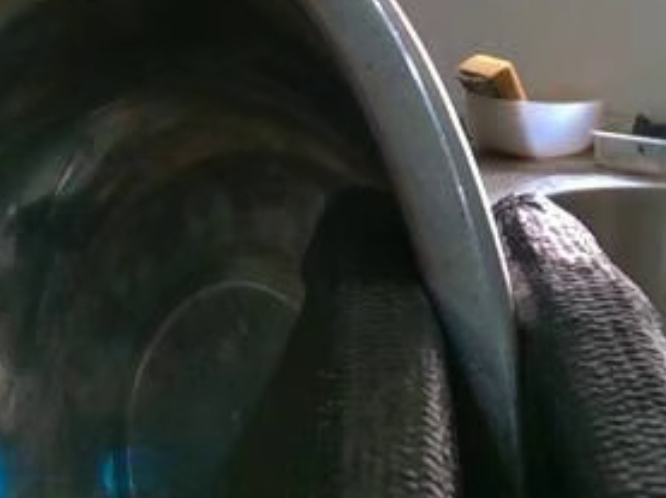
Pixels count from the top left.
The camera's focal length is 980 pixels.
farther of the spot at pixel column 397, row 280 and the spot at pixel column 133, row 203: the spot at pixel column 133, row 203
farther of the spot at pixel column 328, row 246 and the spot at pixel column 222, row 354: the spot at pixel column 222, row 354
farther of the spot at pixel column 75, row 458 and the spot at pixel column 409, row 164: the spot at pixel column 75, row 458
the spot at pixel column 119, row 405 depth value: 17 centimetres
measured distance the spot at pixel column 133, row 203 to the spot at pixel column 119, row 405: 3 centimetres
